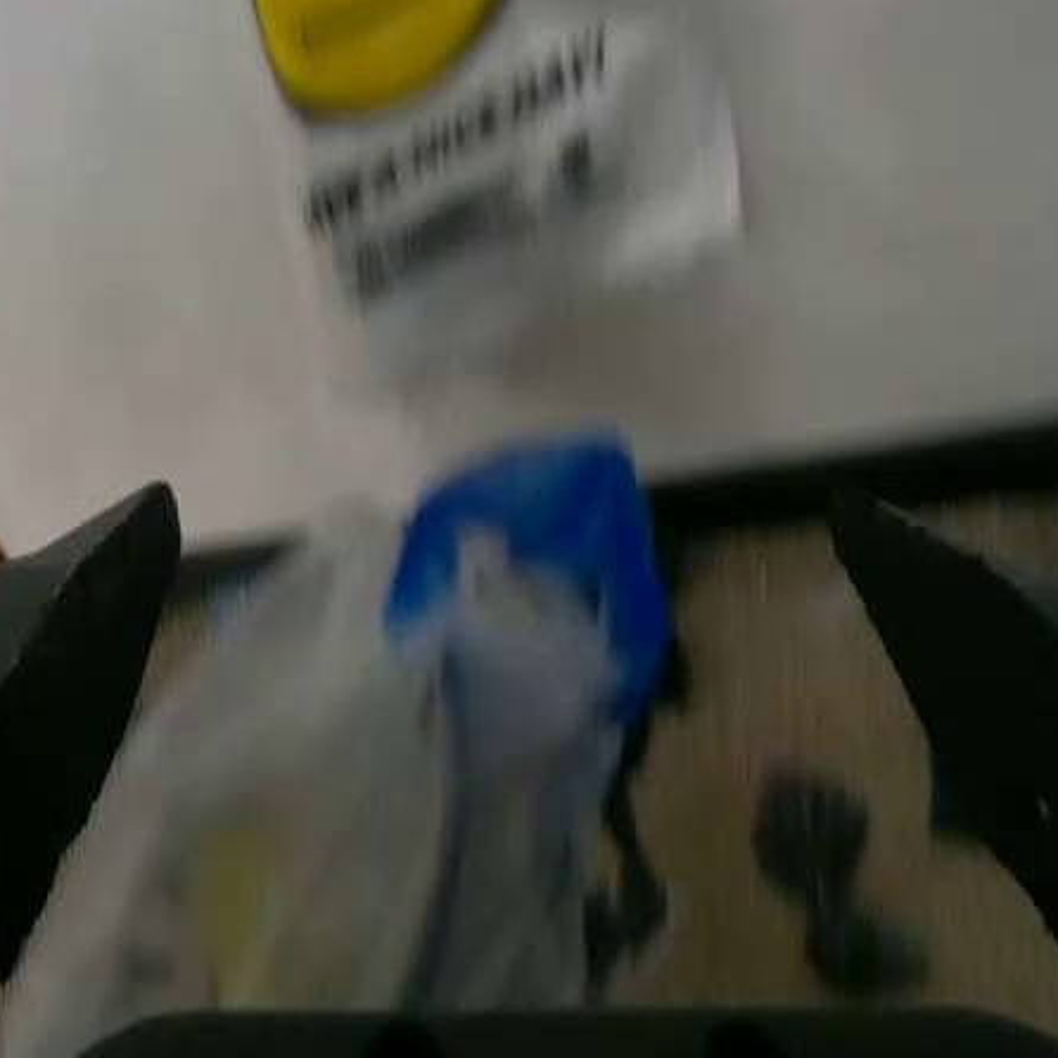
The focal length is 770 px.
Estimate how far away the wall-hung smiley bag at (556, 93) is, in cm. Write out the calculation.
True size ≈ 23.3 cm
Edges: (292, 148), (708, 63)
Size in the image = √((708 − 292)² + (148 − 63)²) = 425 px
Depth = focal length × true size / size in the image = 770 × 23.3 / 425 = 42.2 cm
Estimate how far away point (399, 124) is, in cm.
43.8
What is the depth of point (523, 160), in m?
0.438
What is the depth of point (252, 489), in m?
0.712
